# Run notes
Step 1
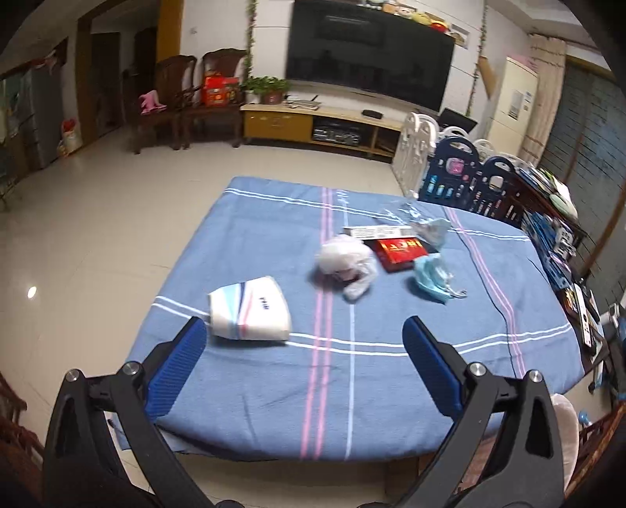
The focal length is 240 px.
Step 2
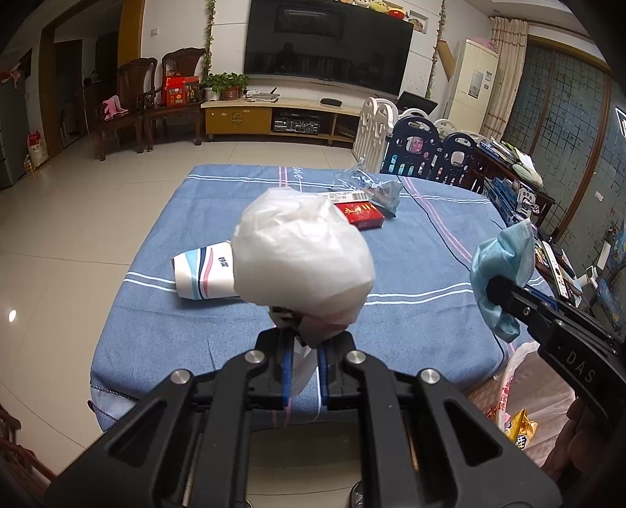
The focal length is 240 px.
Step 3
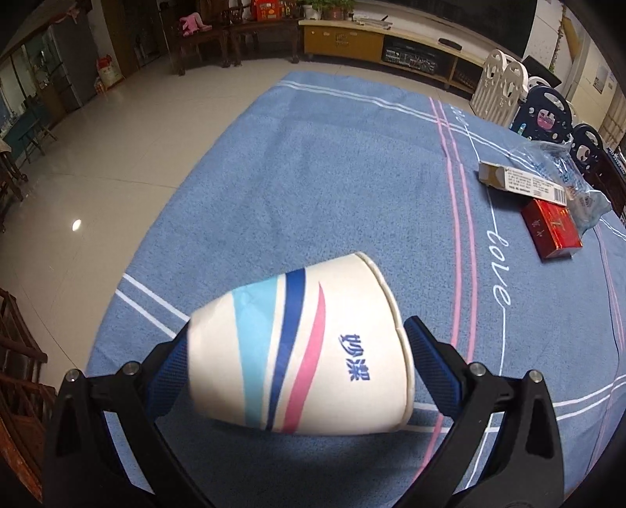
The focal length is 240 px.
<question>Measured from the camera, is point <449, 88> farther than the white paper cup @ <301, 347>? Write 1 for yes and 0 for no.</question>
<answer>1</answer>
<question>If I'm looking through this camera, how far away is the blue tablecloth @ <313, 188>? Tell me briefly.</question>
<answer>Approximately 16.8 centimeters.</answer>
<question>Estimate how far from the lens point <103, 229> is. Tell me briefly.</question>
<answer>About 77.6 centimeters from the camera.</answer>
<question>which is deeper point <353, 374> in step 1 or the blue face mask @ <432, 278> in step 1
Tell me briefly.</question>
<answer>The blue face mask @ <432, 278> in step 1, I'd say.</answer>
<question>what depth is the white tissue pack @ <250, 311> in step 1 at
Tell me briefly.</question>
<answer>25.0 centimeters, roughly.</answer>
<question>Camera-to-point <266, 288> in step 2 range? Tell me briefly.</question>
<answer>Approximately 7.6 centimeters.</answer>
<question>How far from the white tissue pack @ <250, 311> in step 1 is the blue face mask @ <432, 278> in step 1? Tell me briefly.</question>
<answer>Somewhere around 27.1 centimeters.</answer>
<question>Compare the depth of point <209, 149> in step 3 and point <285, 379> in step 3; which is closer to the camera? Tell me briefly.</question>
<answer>Point <285, 379> in step 3, I think.</answer>
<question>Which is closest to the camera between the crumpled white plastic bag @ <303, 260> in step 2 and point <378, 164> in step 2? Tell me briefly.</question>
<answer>The crumpled white plastic bag @ <303, 260> in step 2 is nearer.</answer>
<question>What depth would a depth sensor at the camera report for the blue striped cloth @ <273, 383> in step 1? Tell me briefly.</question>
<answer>Approximately 22.5 centimeters.</answer>
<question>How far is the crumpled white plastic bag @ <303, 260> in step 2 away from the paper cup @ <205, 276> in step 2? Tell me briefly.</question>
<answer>approx 21.2 centimeters</answer>
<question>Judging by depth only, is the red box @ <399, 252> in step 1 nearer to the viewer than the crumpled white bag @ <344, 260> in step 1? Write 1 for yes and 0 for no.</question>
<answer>0</answer>
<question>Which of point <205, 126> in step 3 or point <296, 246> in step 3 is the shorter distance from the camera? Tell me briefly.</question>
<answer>Point <296, 246> in step 3, by the look of it.</answer>
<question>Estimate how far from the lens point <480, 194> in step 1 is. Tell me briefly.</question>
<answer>Looks like 128.0 centimeters.</answer>
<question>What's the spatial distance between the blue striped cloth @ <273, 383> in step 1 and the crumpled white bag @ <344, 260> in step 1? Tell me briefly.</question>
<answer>My estimate is 17.5 centimeters.</answer>
